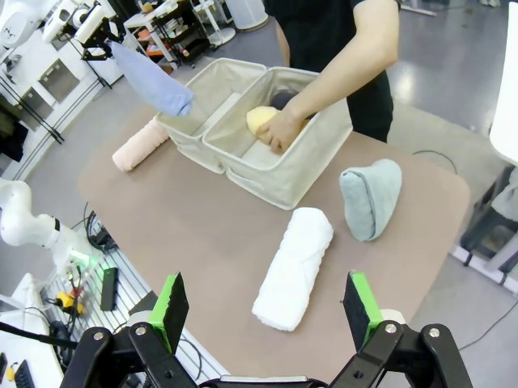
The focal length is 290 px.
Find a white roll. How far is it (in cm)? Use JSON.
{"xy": [281, 303], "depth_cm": 46.3}
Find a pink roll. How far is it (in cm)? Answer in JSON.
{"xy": [146, 141], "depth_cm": 87.1}
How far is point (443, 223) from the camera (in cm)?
49.6
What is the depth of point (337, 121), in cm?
61.0
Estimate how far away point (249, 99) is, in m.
0.689
